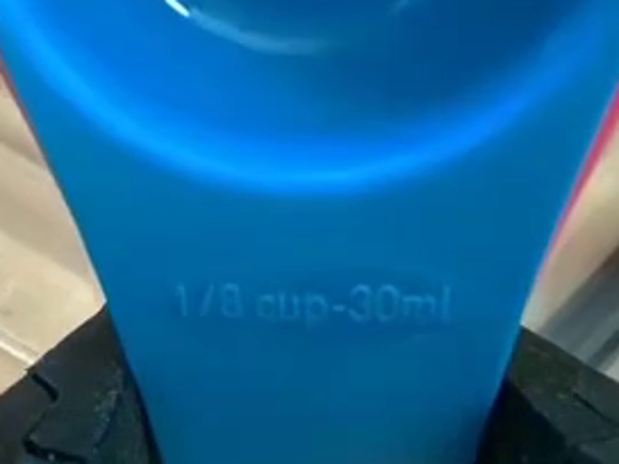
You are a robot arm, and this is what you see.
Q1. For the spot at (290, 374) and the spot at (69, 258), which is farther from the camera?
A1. The spot at (69, 258)

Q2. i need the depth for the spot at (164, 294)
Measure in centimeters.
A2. 6.6 centimeters

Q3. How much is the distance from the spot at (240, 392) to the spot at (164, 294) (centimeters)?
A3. 1.5 centimeters

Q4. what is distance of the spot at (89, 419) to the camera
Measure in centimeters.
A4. 6.3 centimeters

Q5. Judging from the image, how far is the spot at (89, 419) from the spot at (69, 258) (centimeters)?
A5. 20.1 centimeters

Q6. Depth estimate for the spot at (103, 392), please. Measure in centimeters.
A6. 6.9 centimeters

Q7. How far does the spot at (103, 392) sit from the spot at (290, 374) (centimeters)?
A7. 1.8 centimeters

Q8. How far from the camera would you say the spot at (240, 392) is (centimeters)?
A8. 7.4 centimeters

